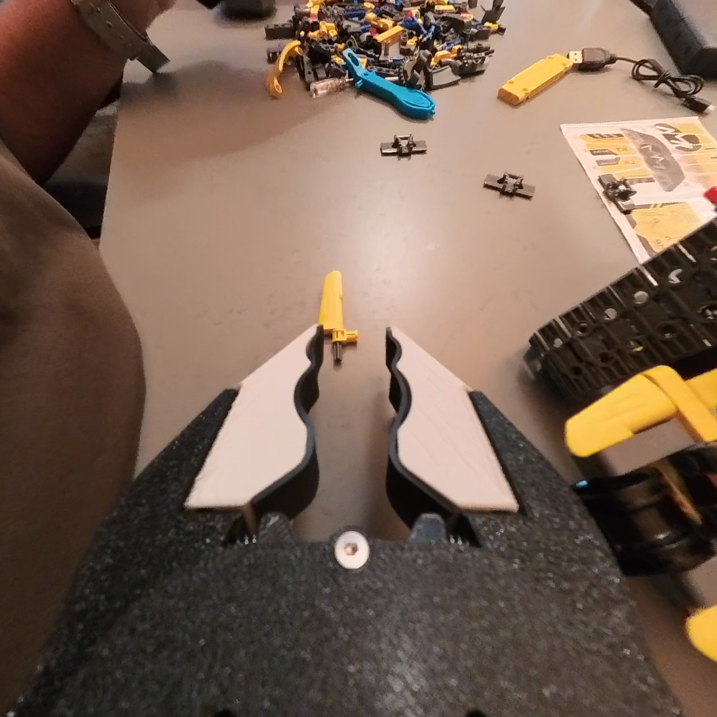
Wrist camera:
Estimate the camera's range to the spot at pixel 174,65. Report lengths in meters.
0.299m
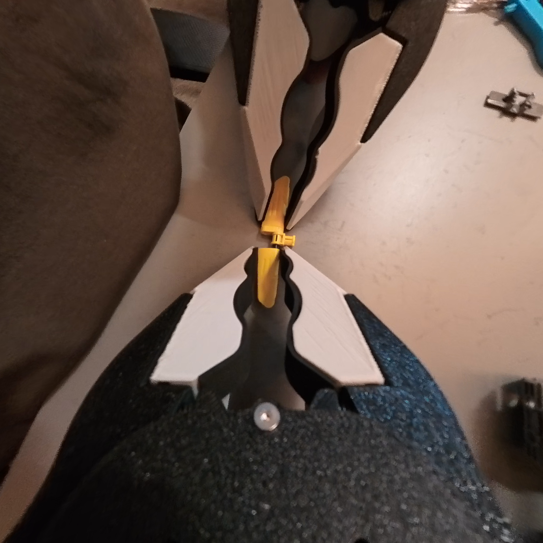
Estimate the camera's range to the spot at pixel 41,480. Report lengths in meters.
0.132m
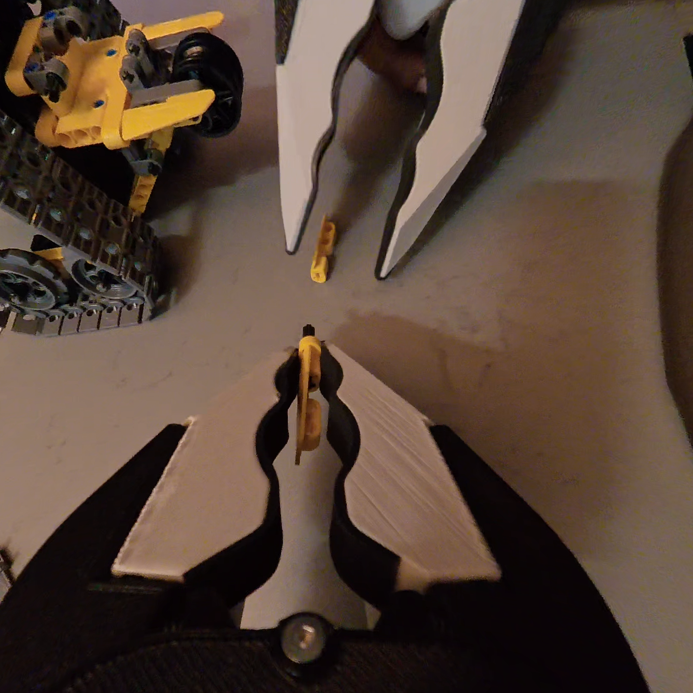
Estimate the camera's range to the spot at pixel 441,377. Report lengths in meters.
0.172m
